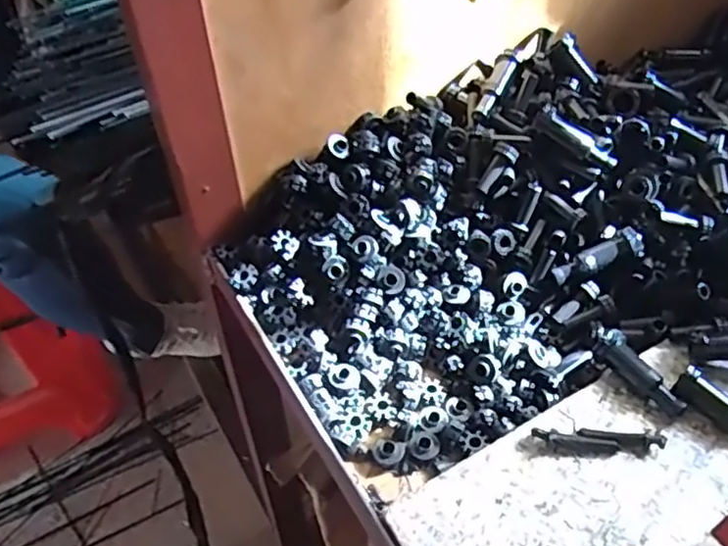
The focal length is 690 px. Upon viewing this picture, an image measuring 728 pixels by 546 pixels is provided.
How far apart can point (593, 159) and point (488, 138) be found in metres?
0.079

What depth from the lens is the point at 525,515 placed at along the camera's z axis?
14.62 inches

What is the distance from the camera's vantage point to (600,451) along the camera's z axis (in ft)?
1.289

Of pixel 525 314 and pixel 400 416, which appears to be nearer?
pixel 400 416

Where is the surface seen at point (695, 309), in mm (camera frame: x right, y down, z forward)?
(230, 25, 452)

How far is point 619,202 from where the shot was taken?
0.496 metres

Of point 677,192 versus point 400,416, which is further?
point 677,192

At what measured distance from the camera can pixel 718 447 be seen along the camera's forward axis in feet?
1.304

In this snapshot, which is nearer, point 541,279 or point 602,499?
point 602,499

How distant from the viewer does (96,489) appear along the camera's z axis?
1.275 meters

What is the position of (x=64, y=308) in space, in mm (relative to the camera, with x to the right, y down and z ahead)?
(-376, 46, 921)

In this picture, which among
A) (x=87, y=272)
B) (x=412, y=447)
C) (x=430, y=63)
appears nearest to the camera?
(x=412, y=447)

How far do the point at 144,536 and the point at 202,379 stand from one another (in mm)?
281

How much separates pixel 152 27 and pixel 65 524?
3.565 ft

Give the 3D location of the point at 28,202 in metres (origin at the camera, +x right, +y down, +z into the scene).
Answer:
(-0.357, -0.075, 0.791)

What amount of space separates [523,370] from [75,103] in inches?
15.27

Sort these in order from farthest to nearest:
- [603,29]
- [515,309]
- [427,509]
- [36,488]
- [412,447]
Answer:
[36,488]
[603,29]
[515,309]
[412,447]
[427,509]

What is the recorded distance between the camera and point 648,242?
470 millimetres

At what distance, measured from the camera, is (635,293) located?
470 millimetres

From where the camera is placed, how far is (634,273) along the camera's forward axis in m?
0.471

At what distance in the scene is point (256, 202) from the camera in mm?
522

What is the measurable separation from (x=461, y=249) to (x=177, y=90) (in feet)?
0.691

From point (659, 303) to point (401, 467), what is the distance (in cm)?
21.4
